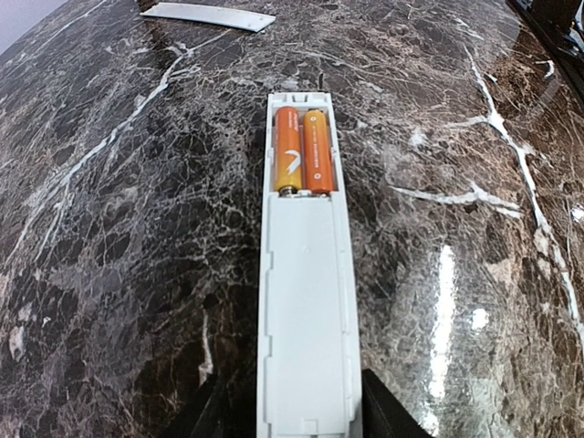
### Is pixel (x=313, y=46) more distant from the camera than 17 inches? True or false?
false

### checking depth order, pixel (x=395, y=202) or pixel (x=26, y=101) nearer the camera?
Between pixel (x=395, y=202) and pixel (x=26, y=101), the lens is nearest to pixel (x=395, y=202).

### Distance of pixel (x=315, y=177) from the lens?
Seen from the camera, pixel (x=315, y=177) lies at a depth of 4.4 inches.

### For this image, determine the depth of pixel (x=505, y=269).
Pixel (x=505, y=269) sits 4.5 inches from the camera.

